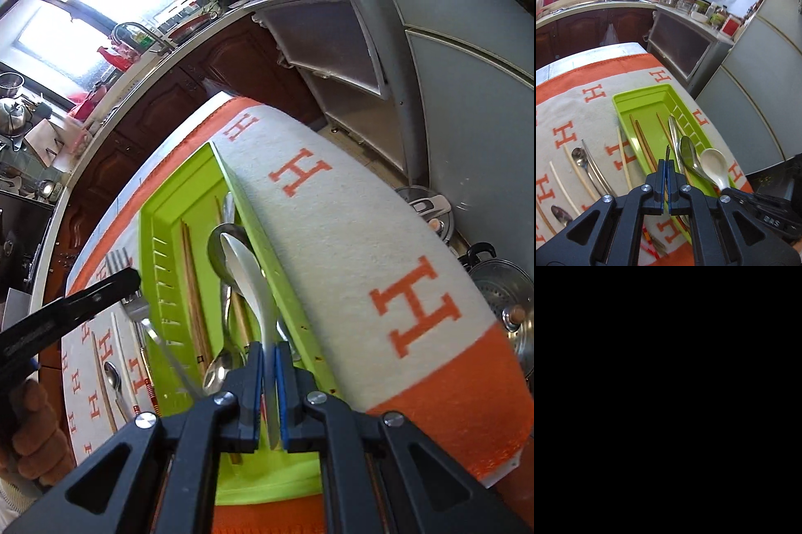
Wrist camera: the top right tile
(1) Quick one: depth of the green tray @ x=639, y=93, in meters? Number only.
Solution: 0.214
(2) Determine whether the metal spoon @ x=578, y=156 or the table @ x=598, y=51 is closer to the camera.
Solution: metal spoon
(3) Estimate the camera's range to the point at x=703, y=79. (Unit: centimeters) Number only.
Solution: 67.8
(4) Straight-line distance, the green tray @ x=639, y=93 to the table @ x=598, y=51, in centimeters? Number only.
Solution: 26.9
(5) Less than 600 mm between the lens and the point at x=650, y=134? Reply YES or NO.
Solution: YES
